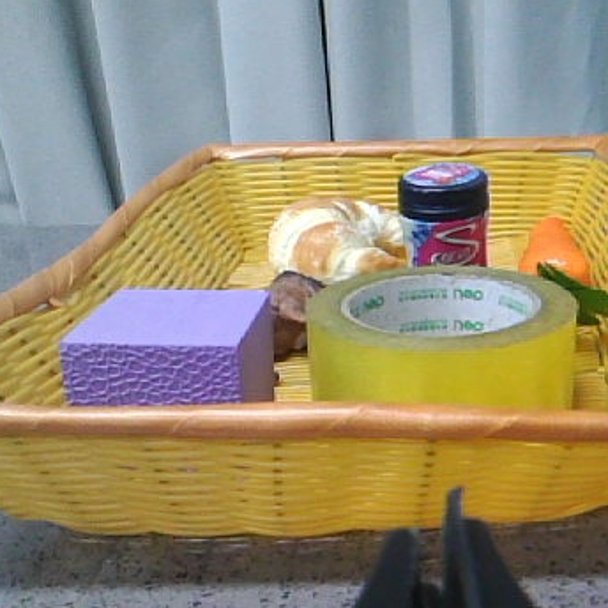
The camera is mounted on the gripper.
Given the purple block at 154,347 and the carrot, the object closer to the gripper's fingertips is the purple block.
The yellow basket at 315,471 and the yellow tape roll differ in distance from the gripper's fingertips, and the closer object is the yellow basket.
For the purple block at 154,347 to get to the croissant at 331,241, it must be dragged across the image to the right.
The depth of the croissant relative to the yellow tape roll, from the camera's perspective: farther.
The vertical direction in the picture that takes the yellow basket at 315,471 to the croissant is up.
